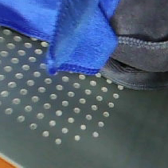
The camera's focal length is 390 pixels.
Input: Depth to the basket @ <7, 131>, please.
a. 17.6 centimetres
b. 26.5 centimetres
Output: b
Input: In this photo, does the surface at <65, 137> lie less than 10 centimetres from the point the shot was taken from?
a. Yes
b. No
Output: b
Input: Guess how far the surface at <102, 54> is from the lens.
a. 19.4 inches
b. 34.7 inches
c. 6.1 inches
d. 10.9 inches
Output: d
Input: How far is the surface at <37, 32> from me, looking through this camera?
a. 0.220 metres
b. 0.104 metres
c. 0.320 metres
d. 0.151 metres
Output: c
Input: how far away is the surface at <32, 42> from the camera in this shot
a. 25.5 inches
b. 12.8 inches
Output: b
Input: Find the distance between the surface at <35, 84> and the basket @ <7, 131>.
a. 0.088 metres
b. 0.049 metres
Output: b
